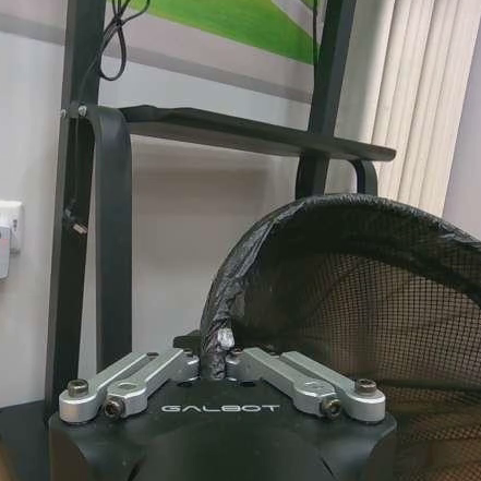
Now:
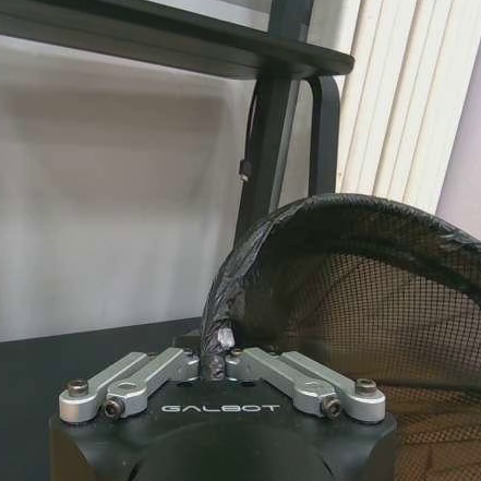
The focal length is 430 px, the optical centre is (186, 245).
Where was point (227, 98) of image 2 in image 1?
[270, 169]
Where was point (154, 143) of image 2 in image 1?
[216, 210]
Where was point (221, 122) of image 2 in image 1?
[266, 190]
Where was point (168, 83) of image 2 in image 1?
[228, 161]
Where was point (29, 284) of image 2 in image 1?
hidden
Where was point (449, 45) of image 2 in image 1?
[440, 126]
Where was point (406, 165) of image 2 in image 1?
hidden
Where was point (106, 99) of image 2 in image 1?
[182, 177]
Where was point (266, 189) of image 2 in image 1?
hidden
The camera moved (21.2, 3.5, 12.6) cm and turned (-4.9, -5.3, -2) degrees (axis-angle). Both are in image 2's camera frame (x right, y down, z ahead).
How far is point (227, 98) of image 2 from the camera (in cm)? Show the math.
Same point in image 1: (270, 169)
Lens distortion: small
Without the rotation = (270, 169) rotated by (4.9, 5.3, 2) degrees = (318, 132)
Parallax in x = 318 - 227 = 91 px
Pixels from centre = 318 - 186 = 132 px
Depth = (focal length * move right - pixels from centre * move ahead) / parallax = (430 * 21.2 - 132 * 12.6) / 91 = (9116 - 1663.2) / 91 = 7452.8 / 91 = 81.9 cm
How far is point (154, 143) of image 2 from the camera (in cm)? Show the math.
Same point in image 1: (216, 210)
Lens distortion: small
Without the rotation = (216, 210) rotated by (4.9, 5.3, 2) degrees = (259, 174)
Parallax in x = 259 - 154 = 105 px
Pixels from centre = 259 - 186 = 73 px
Depth = (focal length * move right - pixels from centre * move ahead) / parallax = (430 * 21.2 - 73 * 12.6) / 105 = (9116 - 919.8) / 105 = 8196.2 / 105 = 78.1 cm
